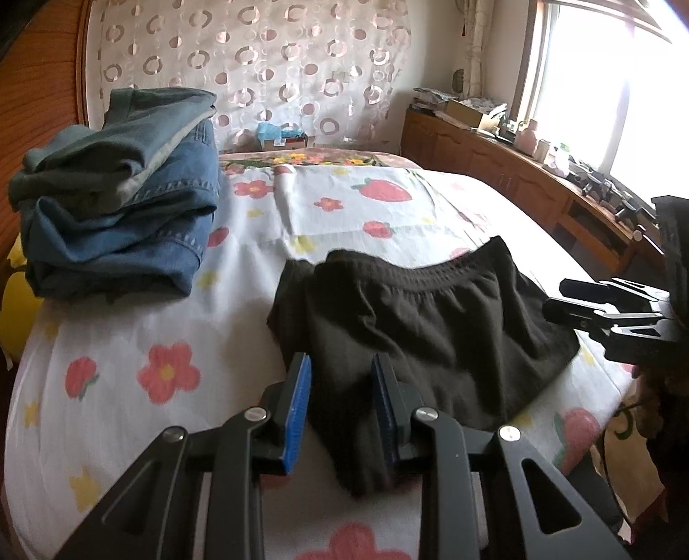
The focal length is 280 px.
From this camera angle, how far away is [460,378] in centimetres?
14.5

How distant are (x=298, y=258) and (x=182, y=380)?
0.449 ft

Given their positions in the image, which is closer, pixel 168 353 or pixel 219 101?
pixel 168 353

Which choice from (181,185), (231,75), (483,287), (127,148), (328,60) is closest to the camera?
(127,148)

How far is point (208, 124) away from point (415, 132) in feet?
6.736

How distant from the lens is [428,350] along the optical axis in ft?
0.502

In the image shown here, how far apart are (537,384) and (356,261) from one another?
0.148m

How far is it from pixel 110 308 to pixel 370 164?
50.98 inches

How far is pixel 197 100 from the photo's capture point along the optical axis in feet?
0.703

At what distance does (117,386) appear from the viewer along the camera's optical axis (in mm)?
121

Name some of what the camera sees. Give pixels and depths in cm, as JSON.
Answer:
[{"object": "bed", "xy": [118, 351], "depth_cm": 13.8}, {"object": "black pants", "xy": [415, 333], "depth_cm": 15.6}]

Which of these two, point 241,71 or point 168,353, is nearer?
point 168,353

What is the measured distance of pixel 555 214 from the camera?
1.032 m

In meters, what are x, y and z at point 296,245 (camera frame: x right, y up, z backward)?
(-0.043, 0.032, -0.247)

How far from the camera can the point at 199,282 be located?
0.647 feet

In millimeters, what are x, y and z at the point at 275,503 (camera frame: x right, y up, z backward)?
(-32, -105, -96)

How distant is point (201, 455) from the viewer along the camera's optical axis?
0.186 feet

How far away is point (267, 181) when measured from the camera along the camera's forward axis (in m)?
0.346
